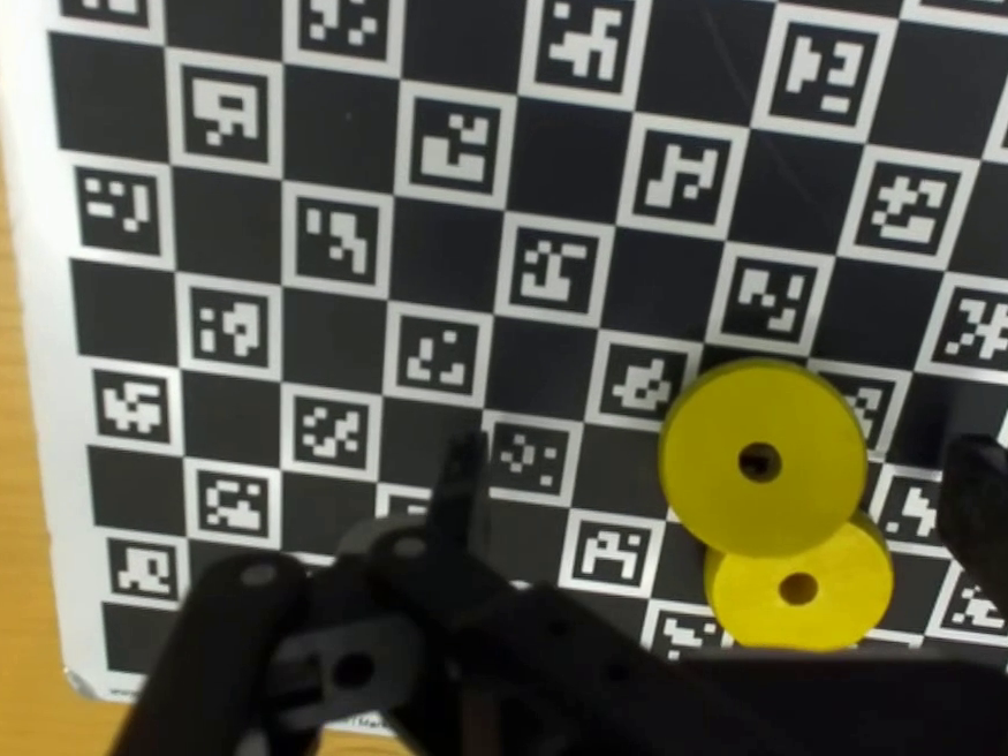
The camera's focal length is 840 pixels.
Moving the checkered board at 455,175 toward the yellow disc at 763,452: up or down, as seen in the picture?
down
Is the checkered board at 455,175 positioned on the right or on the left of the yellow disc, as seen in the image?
left
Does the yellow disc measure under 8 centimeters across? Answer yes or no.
yes
